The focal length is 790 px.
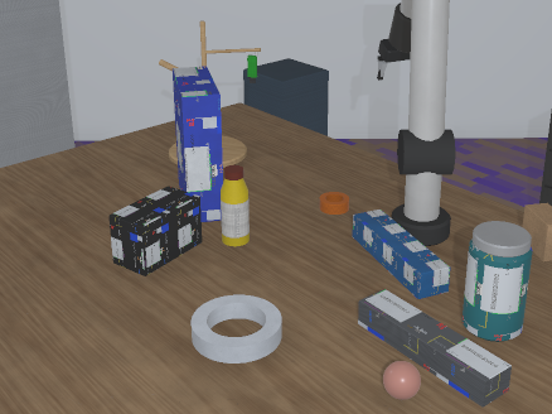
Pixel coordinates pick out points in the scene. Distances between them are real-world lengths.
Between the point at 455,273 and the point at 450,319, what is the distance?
12.3cm

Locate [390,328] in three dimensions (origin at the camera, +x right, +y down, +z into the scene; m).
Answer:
(0.143, 0.152, 1.004)

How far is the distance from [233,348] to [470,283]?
1.008ft

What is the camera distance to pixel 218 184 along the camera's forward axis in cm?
129.6

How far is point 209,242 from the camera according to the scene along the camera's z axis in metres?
1.257

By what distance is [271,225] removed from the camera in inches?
51.54

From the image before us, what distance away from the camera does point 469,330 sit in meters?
1.029

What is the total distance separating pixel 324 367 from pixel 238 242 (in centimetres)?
32.4

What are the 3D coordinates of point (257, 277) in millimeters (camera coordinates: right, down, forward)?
(-27, 101, 1164)

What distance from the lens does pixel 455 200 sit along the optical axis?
4.558 ft

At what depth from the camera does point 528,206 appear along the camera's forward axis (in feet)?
4.023

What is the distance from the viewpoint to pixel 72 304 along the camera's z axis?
1.103 m

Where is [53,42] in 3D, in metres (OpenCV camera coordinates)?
(-0.610, -0.450, 2.148)

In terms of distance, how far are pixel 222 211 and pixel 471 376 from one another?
480 millimetres

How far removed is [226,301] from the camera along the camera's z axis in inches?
41.90

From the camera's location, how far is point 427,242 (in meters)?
1.235

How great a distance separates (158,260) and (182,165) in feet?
0.712
